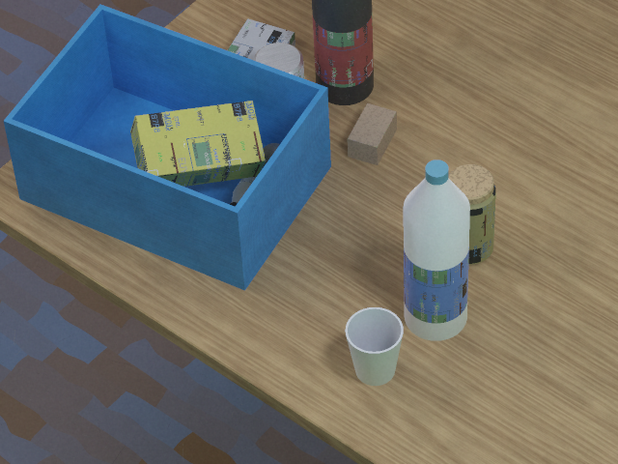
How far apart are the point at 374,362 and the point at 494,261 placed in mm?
289

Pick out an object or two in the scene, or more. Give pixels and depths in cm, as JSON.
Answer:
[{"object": "box", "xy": [372, 133], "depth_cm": 333.4}]

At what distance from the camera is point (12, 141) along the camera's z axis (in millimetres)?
3230

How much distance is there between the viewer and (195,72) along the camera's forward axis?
333.6 cm

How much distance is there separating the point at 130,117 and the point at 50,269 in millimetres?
773

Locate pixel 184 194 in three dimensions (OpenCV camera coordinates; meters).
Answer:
(-0.170, -0.051, 3.109)

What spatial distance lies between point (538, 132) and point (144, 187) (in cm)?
62.1

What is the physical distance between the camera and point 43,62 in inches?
175.87

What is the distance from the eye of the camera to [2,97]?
441.1 centimetres

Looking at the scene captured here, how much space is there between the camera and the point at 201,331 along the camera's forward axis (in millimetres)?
3165

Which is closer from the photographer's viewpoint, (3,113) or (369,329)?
(369,329)

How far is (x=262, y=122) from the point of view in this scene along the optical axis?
3.342 m

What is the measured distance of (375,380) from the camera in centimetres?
308.1

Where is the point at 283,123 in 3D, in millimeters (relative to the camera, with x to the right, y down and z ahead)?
(-37, -159, 3318)

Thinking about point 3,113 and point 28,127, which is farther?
point 3,113

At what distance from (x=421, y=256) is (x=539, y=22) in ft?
2.178

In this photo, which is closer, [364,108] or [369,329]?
[369,329]

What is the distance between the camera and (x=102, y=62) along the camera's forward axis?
340.2cm
